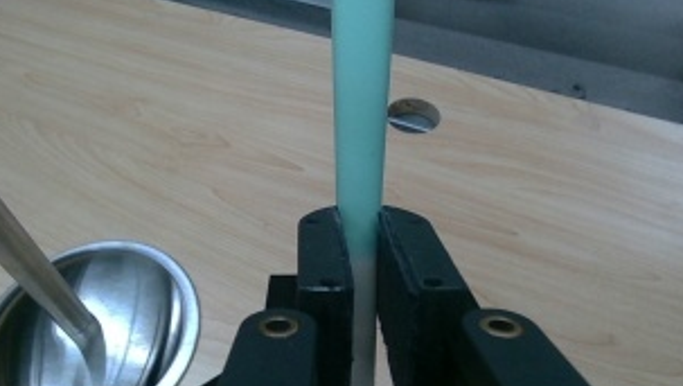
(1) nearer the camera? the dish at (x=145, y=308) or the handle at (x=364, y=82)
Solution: The handle
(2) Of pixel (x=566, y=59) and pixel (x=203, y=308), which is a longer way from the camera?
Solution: Pixel (x=566, y=59)
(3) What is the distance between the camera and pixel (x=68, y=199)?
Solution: Around 38.8 centimeters
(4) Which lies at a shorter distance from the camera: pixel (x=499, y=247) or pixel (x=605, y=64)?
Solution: Pixel (x=499, y=247)
